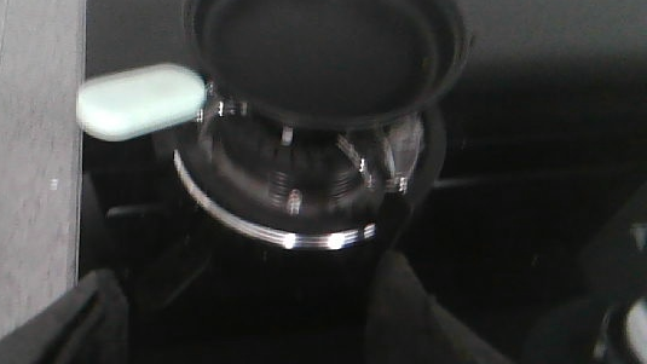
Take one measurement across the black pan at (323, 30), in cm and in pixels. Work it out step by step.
Physical size ≈ 16.0 cm
Edge pixels: (186, 32), (466, 32)
Size in pixels = 466 − 186 = 280 px
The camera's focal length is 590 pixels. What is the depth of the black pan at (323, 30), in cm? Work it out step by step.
Depth = focal length × physical size / size in pixels = 590 × 16.0 / 280 = 33.7 cm
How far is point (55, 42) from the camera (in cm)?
44.5
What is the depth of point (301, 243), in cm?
35.1
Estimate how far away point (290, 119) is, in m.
0.313
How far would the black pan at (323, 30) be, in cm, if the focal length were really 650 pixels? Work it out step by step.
Depth = focal length × physical size / size in pixels = 650 × 16.0 / 280 = 37.1 cm
